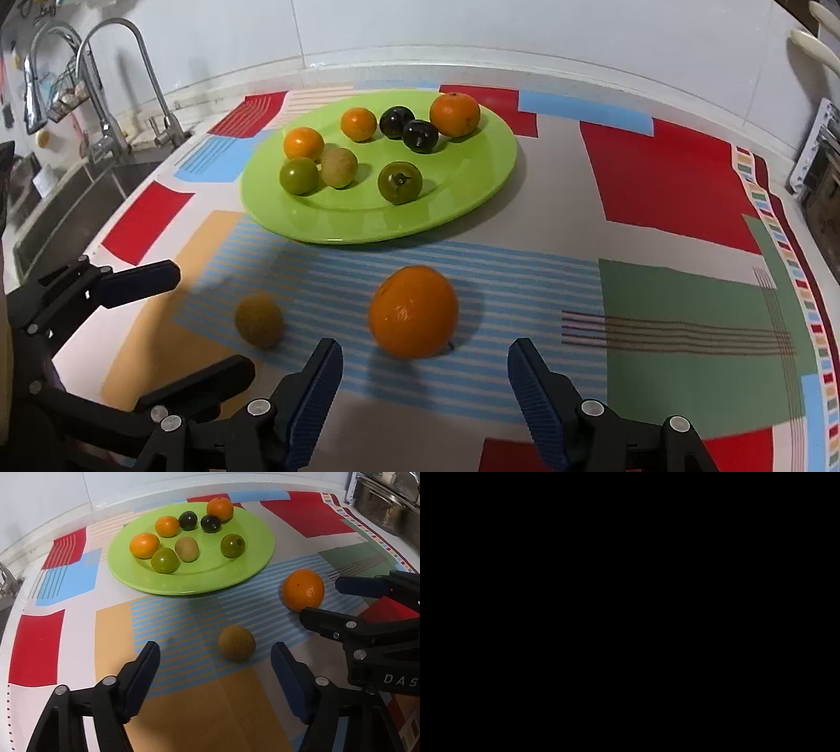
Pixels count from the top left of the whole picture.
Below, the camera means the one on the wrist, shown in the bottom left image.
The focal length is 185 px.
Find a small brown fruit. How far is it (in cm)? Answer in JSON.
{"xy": [236, 642], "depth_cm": 12.5}
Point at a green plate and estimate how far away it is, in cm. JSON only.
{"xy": [257, 560], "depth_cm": 19.2}
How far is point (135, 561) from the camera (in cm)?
20.1
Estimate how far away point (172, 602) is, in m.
0.176
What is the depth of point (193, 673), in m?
0.130
